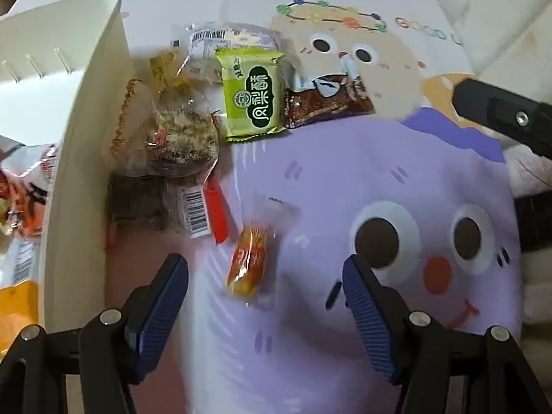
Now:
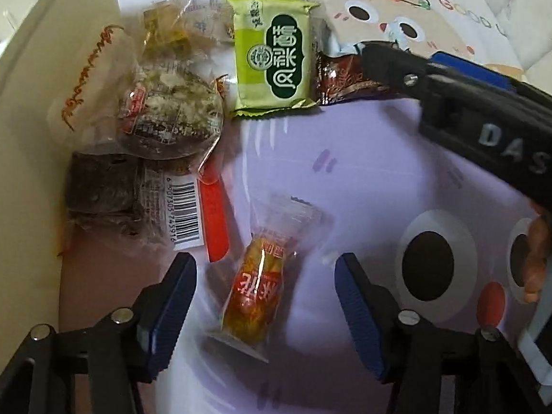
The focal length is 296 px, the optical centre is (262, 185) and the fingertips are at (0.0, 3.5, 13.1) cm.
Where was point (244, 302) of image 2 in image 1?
[240, 269]
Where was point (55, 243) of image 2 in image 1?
[102, 241]
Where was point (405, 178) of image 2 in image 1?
[355, 178]
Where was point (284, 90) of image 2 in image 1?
[260, 121]
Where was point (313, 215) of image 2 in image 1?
[285, 209]
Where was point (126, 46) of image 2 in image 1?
[146, 96]
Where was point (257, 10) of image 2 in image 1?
[238, 65]
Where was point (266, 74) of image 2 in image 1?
[247, 110]
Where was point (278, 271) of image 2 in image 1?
[262, 247]
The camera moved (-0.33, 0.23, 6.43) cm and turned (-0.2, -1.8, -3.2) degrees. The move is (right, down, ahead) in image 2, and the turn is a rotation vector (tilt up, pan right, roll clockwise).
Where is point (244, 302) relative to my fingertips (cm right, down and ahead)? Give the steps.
In image 1: (240, 269)
Lens distortion: too large to triangulate
Estimated depth ~ 11.7 cm
Right of the camera ~ -0.8 cm
Down from the camera ~ 4.9 cm
Offset = (right, down, depth) - fingertips = (-0.8, 4.9, 11.7) - (0.0, 3.5, 13.1) = (-0.8, 1.4, -1.4) cm
Is that point where the fingertips would close? maybe
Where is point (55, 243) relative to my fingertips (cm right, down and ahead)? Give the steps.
In image 1: (102, 241)
Lens distortion: too large to triangulate
Estimated depth ~ 11.9 cm
Right of the camera ~ -10.3 cm
Down from the camera ~ 2.9 cm
Offset = (right, down, depth) - fingertips = (-10.3, 2.9, 11.9) - (0.0, 3.5, 13.1) = (-10.3, -0.6, -1.2) cm
Is that point where the fingertips would close? no
